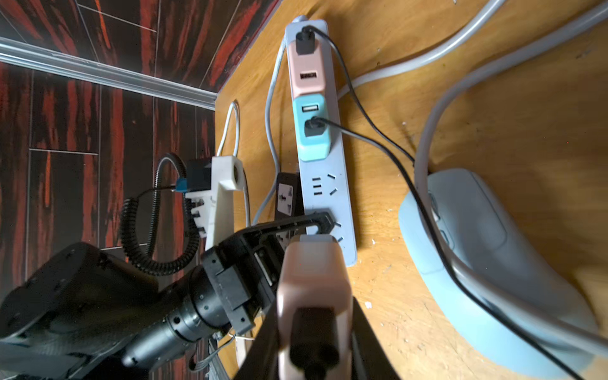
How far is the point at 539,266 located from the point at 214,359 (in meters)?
0.797

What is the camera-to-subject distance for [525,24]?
11.8 centimetres

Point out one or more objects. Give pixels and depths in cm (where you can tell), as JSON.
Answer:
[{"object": "power strip", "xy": [328, 194], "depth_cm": 19.2}, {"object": "pink charger", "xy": [313, 273]}]

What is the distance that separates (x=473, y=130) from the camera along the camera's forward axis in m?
0.137

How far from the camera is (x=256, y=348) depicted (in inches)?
2.38

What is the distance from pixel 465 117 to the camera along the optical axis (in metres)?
0.141

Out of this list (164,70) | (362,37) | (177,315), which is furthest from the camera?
(164,70)

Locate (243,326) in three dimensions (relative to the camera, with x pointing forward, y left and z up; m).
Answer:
(0.155, 0.047, -0.094)

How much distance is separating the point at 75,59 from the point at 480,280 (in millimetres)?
832

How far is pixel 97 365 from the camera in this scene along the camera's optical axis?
6.62 inches

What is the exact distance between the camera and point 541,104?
0.373ft

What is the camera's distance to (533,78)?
116mm

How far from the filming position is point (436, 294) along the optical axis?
0.127m

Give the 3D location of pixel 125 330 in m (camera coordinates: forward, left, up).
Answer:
(0.162, 0.140, -0.102)

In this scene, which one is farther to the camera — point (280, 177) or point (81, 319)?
point (280, 177)

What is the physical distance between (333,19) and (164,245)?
68.5 cm

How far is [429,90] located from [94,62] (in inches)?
30.01

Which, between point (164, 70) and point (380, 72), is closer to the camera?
point (380, 72)
